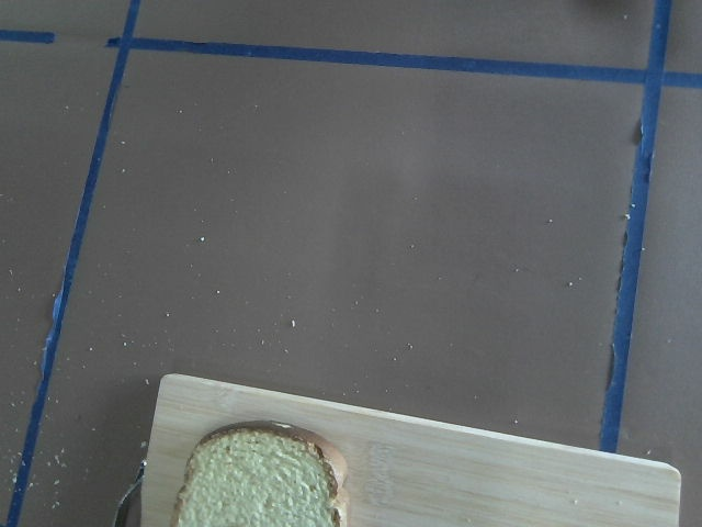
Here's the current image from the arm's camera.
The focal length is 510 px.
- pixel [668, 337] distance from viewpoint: 0.312 meters
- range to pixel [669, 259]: 0.318 meters
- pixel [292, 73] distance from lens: 0.390 meters
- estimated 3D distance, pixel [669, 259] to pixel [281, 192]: 0.265 meters
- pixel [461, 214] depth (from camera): 0.349 meters
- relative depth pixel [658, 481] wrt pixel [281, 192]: -0.086 meters
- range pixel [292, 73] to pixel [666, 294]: 0.303 meters
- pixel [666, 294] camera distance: 0.315 meters
